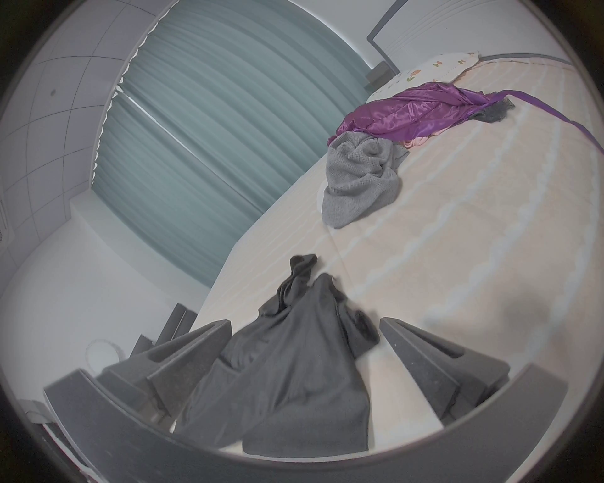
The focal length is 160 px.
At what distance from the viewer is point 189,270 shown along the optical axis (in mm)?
2166

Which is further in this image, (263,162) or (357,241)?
(263,162)

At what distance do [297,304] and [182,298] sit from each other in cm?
255.4

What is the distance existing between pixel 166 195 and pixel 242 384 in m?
2.11

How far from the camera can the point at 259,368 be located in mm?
207

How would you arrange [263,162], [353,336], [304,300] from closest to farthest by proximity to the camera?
1. [353,336]
2. [304,300]
3. [263,162]

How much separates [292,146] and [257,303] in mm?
1355

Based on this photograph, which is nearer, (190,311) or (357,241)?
(357,241)

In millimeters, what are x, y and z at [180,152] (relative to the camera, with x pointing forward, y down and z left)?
(1270, -878, 1207)

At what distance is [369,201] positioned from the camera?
254 millimetres

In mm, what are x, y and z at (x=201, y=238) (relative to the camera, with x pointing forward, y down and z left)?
(1848, -33, 1256)

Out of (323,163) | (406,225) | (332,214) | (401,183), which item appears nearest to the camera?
(406,225)

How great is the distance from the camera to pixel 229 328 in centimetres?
8.9

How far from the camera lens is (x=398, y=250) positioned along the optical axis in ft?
0.61

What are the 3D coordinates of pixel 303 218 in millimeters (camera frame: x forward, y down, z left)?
(503, -70, -6)

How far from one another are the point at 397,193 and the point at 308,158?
1299 mm

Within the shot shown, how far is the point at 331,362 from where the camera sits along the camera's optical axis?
149mm

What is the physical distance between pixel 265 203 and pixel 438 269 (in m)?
1.60

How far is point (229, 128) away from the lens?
3.912 ft

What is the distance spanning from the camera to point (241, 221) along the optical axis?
171.7 centimetres

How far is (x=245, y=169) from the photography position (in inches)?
55.53

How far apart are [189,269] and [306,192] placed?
7.583ft

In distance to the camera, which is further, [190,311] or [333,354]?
[190,311]
